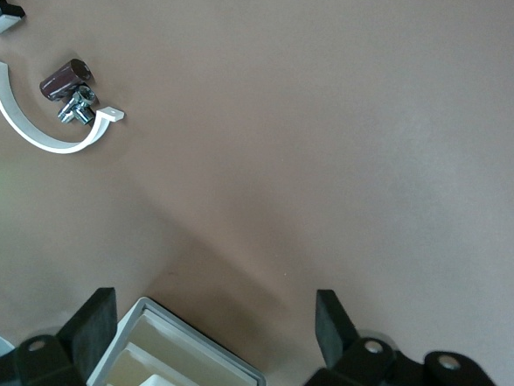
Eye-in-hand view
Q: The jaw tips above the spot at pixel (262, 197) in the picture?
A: no
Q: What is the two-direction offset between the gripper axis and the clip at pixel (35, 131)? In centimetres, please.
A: 27.8 cm left, then 10.2 cm up
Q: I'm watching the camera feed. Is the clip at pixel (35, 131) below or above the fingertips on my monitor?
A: above
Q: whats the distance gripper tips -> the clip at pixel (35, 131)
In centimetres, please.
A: 44.0 cm
